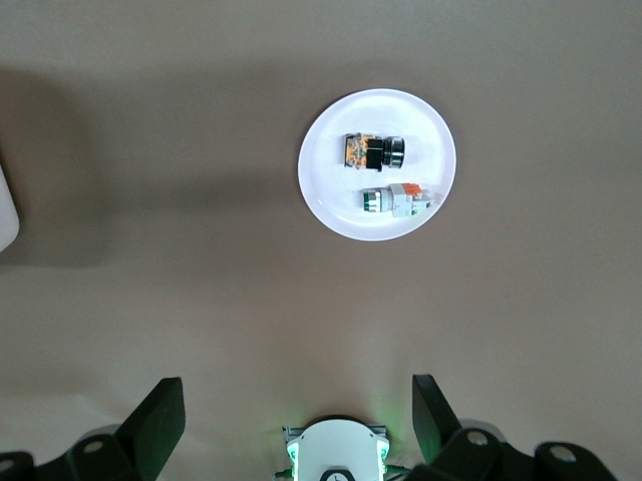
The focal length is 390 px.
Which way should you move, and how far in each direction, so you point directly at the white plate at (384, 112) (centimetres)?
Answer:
8.2 cm right and 17.2 cm up.
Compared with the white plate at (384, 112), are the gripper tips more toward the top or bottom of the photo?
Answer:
Bottom.
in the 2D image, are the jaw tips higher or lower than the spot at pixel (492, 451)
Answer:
Higher.
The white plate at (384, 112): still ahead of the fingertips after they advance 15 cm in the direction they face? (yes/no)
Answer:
yes
